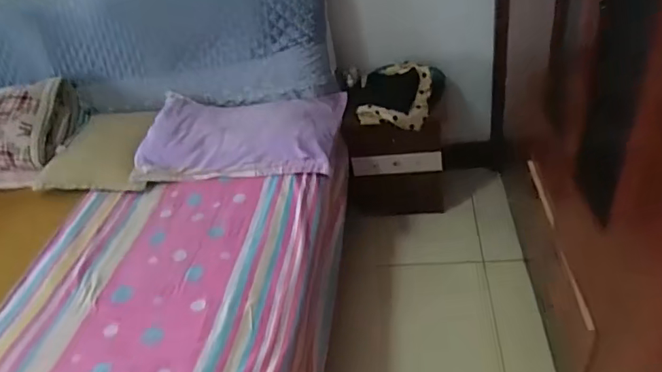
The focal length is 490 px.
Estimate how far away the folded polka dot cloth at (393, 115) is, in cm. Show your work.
Edges: (356, 109), (428, 108)
Physical size ≈ 26.9 cm
Size in the image = sqrt((428 - 356)^2 + (109 - 108)^2) = 72 px
Distance = focal length * physical size / size in the image = 490 * 26.9 / 72 = 183.1 cm
